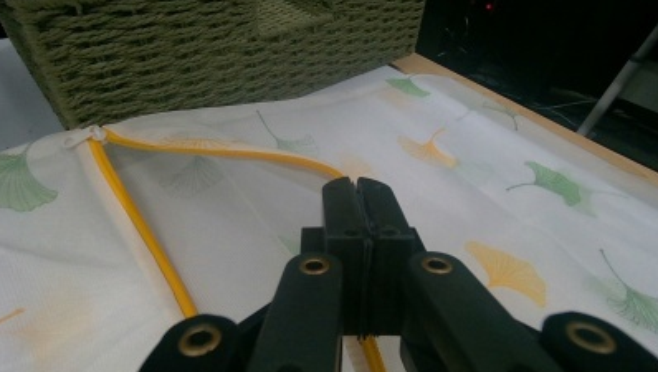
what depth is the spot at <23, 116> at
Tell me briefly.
Depth: 297 millimetres.
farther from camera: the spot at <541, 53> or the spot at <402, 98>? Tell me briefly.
It's the spot at <541, 53>.
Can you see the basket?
Yes
